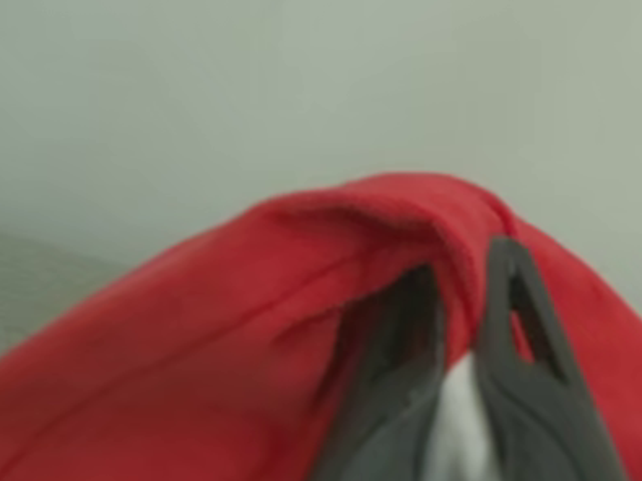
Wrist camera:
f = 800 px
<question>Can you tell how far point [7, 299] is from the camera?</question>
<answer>about 29 cm</answer>
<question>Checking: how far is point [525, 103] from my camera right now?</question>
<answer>about 46 cm</answer>
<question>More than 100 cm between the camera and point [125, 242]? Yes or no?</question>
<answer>no</answer>
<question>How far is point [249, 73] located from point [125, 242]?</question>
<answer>about 13 cm</answer>
